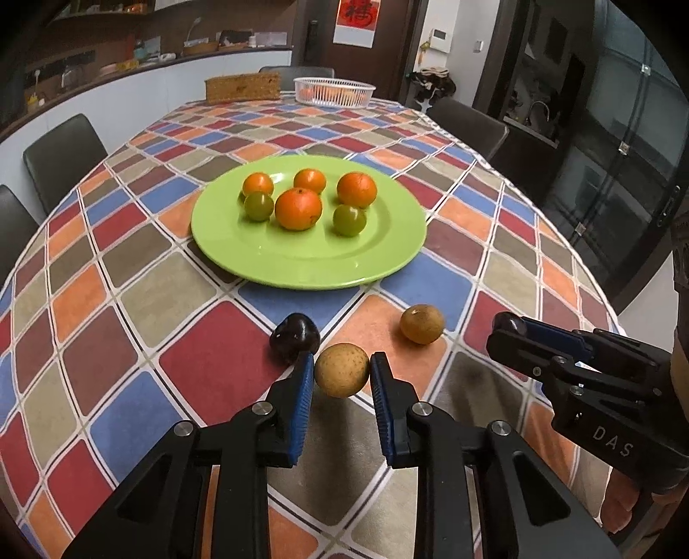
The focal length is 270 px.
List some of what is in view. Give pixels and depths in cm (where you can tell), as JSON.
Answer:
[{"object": "tan round fruit", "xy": [342, 375], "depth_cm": 11.5}, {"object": "green plate", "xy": [302, 262], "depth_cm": 18.8}, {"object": "woven box", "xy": [242, 87], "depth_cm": 61.5}, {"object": "white mesh basket", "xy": [334, 91]}, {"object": "dark purple fruit", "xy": [294, 338], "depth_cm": 14.0}]

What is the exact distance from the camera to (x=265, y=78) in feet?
2.014

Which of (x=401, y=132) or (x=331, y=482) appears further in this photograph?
(x=401, y=132)

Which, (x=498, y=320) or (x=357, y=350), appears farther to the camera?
(x=498, y=320)

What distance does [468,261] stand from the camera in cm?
24.0

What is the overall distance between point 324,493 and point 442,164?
0.500m

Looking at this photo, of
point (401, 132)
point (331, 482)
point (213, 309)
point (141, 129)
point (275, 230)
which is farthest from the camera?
point (141, 129)

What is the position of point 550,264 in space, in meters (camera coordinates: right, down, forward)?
(0.281, -0.037, 0.273)

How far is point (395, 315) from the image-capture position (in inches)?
7.29

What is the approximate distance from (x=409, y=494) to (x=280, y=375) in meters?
0.101

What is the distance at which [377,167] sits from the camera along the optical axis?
1.159 feet

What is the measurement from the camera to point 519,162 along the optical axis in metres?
1.700

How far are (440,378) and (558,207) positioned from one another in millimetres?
1454

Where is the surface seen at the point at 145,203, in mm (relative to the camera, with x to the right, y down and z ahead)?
(-236, -107, 241)

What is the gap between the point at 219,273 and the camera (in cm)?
19.0

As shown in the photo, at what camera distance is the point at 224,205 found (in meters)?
0.225

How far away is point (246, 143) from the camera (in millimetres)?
370

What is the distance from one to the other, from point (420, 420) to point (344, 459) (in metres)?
0.071
